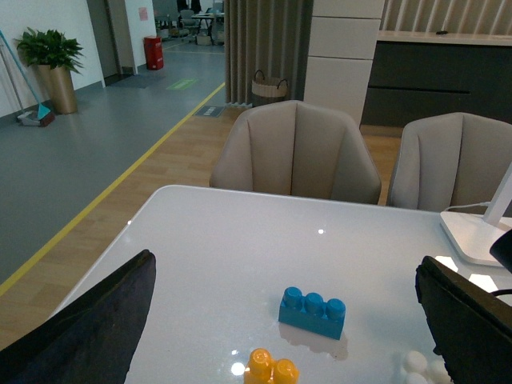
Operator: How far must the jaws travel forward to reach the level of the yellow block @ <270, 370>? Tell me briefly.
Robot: Looks like 14.5 cm.
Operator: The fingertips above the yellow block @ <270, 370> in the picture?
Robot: Yes.
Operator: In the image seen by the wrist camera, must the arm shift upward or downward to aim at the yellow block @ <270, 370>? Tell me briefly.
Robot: In the picture, down.
